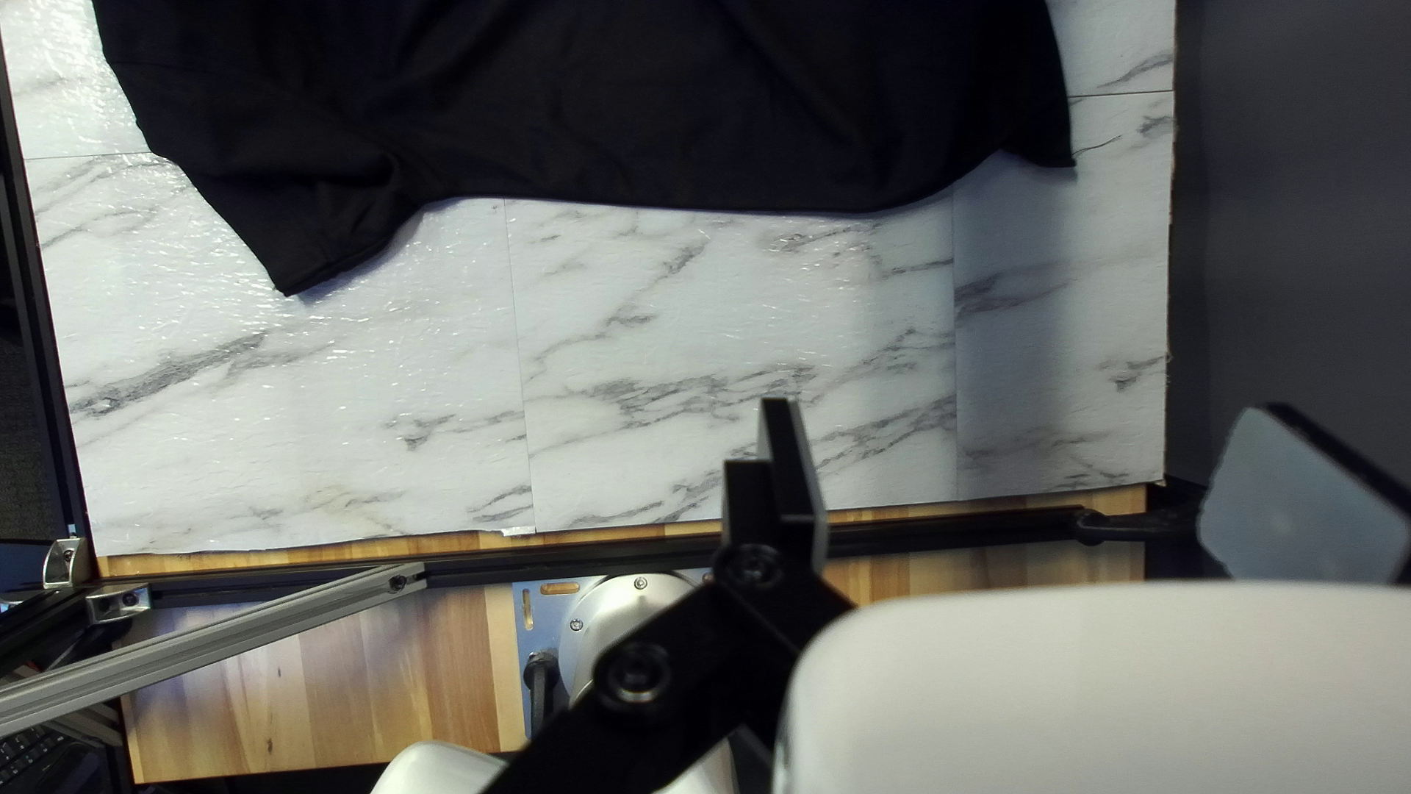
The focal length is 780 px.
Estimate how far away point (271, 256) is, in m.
0.51
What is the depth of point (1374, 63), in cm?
43.1
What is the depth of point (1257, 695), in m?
0.06
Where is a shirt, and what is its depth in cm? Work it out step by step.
Position in the image: (662, 104)
Opposite edges: (150, 147), (1069, 147)
Size in the image = 1069 - 150 = 919 px
Real size: about 60.4 cm
Distance from the camera = focal length * real size / size in the image = 780 * 60.4 / 919 = 51.3 cm
